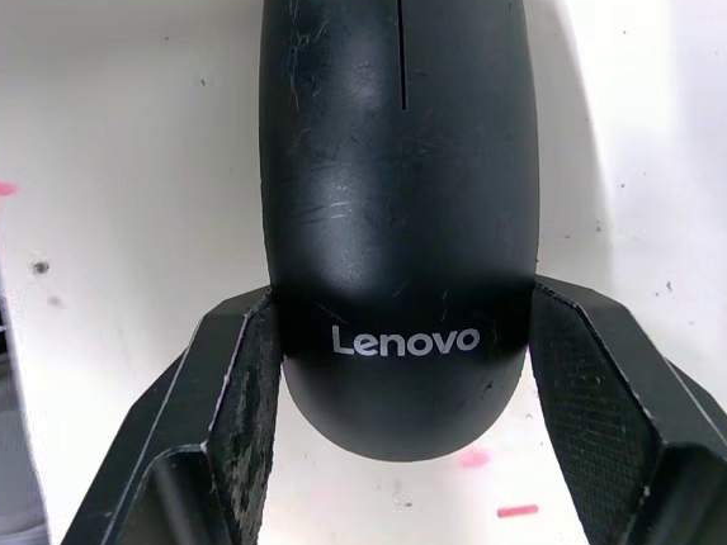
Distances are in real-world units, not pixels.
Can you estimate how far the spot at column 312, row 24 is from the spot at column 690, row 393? 7.9cm
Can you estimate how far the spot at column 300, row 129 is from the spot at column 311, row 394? 4.8cm
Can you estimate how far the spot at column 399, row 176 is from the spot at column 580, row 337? 3.7cm
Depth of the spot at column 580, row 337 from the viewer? 7.3cm
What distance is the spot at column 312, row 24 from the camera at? 8.4cm
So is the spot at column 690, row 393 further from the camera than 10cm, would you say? No
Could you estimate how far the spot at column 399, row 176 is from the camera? 8.1cm
